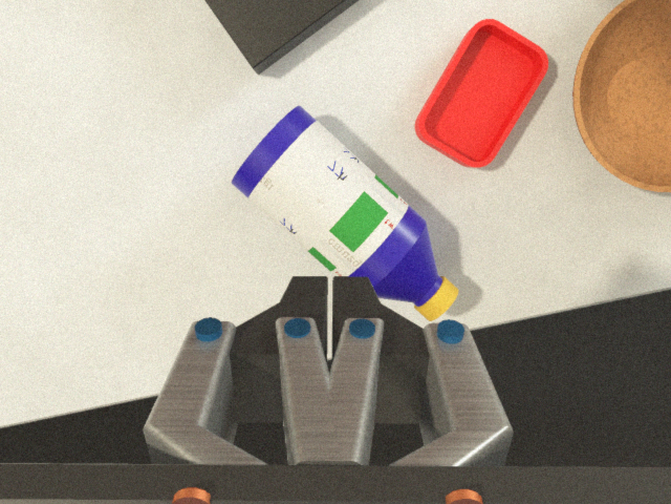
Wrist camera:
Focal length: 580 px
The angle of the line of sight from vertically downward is 9 degrees.
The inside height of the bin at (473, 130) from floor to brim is 1.8 cm.
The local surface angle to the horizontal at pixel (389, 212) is 40 degrees.
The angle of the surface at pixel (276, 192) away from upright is 62 degrees.
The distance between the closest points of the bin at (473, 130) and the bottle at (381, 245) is 4.2 cm.
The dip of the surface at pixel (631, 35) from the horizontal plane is 41 degrees.
